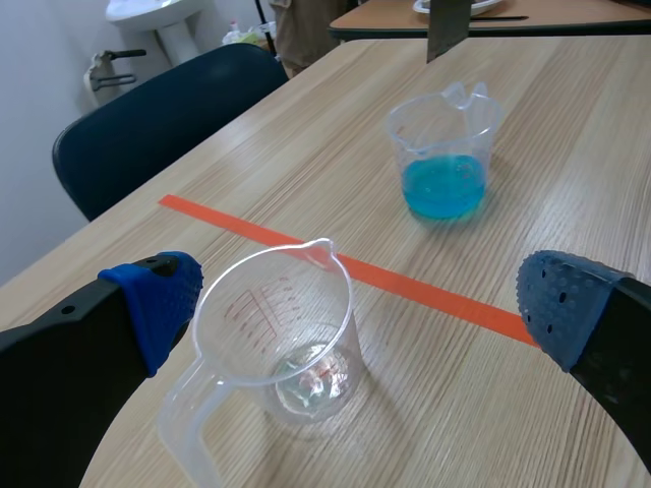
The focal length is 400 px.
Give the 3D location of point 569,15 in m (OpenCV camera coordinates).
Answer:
(0.389, -0.382, 0.637)

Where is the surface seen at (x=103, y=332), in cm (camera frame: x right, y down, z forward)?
(-4.4, 1.6, 7.8)

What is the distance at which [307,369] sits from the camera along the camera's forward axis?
0.19 m

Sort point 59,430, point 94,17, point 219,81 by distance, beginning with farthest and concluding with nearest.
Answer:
point 94,17 → point 219,81 → point 59,430

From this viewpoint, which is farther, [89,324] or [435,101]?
[435,101]

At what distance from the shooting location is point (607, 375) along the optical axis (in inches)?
3.11

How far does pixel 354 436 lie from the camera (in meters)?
0.25

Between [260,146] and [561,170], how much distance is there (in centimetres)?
37.0

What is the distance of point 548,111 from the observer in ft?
1.51

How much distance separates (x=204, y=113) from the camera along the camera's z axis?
26.22 inches

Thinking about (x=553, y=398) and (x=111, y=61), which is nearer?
(x=553, y=398)

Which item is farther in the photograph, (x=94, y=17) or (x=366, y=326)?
(x=94, y=17)

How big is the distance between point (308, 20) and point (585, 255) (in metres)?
1.15

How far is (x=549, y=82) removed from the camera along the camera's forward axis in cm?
50.4

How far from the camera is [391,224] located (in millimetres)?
381

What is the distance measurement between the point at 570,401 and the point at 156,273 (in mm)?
247

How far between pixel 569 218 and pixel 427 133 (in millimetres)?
147

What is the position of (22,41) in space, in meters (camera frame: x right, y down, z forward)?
(-1.396, -0.967, 1.812)

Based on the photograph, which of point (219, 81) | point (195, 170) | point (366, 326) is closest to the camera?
point (366, 326)

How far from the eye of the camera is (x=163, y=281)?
0.10 m

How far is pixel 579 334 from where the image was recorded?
0.08 meters

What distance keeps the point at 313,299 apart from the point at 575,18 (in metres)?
0.66

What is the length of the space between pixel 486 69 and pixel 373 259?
0.40 m
